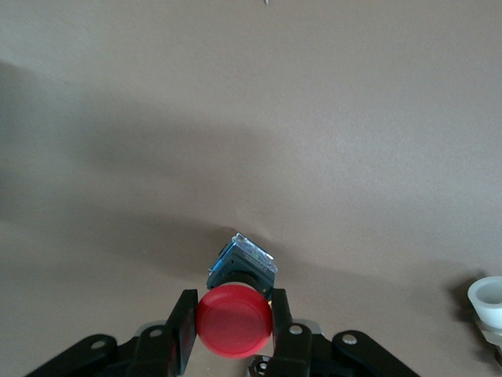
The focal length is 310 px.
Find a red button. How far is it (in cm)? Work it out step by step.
Location: (234, 314)
Opposite edges: (234, 285), (234, 357)
Size in pixels = 357 − 285 = 72 px
True size ≈ 3.5 cm
Depth = focal length × true size ÷ size in pixels = 310 × 3.5 ÷ 72 = 15.1 cm
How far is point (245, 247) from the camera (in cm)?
20.6
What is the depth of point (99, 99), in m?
0.211
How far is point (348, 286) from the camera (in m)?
0.238
